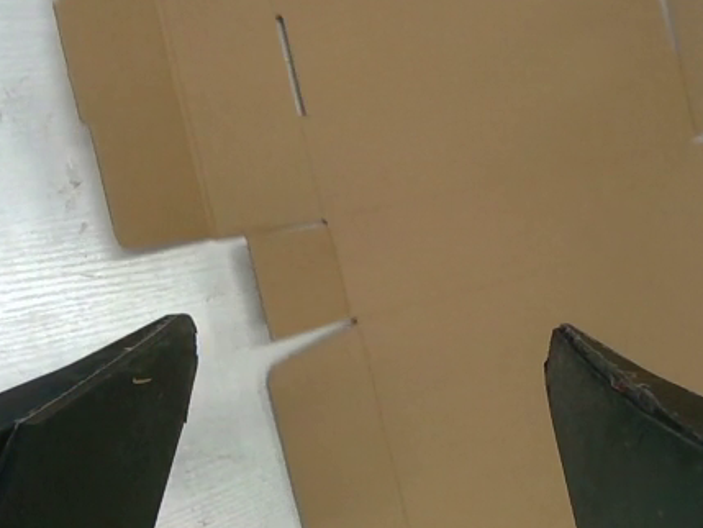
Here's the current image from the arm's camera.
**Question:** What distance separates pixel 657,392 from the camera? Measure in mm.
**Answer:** 97 millimetres

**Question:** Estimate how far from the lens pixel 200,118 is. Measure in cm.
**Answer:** 35.0 centimetres

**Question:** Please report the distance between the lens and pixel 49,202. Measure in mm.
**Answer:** 319 millimetres

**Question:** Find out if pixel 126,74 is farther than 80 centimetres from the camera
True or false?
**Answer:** False

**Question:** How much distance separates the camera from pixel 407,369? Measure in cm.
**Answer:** 37.9 centimetres

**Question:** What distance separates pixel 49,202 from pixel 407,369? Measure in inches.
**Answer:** 8.3 inches

